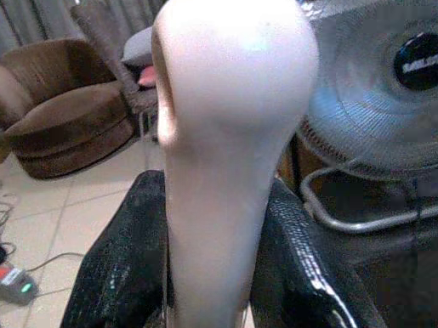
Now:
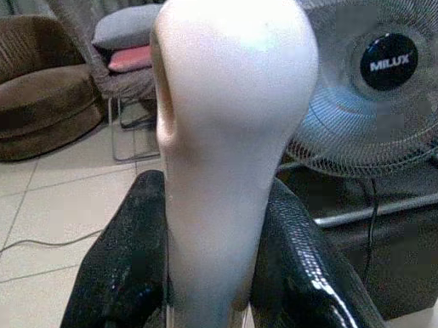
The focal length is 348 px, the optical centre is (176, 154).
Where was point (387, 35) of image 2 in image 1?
[419, 35]
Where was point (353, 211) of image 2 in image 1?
[395, 215]
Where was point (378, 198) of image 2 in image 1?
[421, 201]
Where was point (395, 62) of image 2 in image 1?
[429, 62]
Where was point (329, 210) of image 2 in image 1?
[370, 215]
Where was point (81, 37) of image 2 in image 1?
[111, 56]
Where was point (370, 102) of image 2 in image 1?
[406, 103]
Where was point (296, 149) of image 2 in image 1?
[330, 153]
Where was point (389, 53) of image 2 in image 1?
[423, 54]
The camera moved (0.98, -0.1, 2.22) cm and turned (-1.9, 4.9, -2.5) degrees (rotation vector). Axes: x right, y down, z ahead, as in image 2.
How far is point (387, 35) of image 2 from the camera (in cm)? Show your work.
Same point in image 1: (419, 35)
Lens distortion: small
Without the rotation = (419, 35) rotated by (1.9, -4.9, 2.5) degrees = (384, 38)
Shift in x = 384 - 387 = -3 px, too small to triangulate
Depth by eye ≈ 63.0 cm
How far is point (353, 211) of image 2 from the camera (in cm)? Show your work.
Same point in image 1: (395, 215)
Lens distortion: small
Without the rotation = (395, 215) rotated by (1.9, -4.9, 2.5) degrees = (352, 209)
Shift in y = 209 - 211 = -2 px, too small to triangulate
Depth by eye ≈ 73.7 cm
